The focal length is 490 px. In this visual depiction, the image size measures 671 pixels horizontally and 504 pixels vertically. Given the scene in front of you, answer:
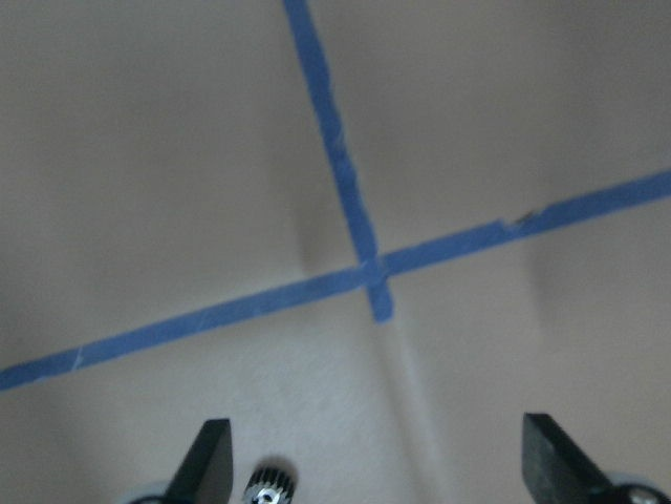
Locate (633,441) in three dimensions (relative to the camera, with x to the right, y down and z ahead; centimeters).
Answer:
(12.6, 8.0, 20.6)

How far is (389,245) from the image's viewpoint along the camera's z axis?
0.20 meters

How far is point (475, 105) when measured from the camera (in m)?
0.18

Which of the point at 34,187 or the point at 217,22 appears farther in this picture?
the point at 34,187

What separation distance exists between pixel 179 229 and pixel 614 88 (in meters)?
0.18

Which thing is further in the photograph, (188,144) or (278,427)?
(278,427)

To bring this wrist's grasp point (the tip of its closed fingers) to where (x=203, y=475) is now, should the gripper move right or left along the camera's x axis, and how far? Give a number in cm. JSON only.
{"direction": "left", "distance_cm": 4.4}

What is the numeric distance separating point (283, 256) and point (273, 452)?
0.298 ft

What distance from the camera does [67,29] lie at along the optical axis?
0.19m

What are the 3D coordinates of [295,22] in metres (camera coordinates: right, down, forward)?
(-0.016, -0.087, 0.185)

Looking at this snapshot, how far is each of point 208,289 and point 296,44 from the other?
0.346 feet

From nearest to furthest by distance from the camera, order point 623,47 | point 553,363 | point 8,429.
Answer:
point 623,47 → point 553,363 → point 8,429

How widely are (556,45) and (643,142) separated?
49 millimetres

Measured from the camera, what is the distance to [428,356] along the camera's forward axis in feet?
0.68

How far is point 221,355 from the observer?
0.21 m

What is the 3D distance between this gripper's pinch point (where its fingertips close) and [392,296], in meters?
0.06

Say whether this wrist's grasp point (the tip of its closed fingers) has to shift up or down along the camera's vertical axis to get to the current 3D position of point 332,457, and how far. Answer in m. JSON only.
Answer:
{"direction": "down", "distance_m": 0.035}

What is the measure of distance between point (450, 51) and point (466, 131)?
0.098 feet

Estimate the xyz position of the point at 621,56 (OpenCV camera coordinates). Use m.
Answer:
(0.103, -0.071, 0.177)

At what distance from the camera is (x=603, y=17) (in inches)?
6.87

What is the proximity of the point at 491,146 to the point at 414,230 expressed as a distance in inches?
1.70

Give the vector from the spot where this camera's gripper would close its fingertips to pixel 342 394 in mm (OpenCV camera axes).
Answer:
(-10, 4, 53)

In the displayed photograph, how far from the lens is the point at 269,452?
0.727 ft

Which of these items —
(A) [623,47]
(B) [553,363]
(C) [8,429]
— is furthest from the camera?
(C) [8,429]

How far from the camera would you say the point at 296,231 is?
0.20 metres

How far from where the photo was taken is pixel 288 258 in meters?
0.20

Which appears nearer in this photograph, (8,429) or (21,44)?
(21,44)
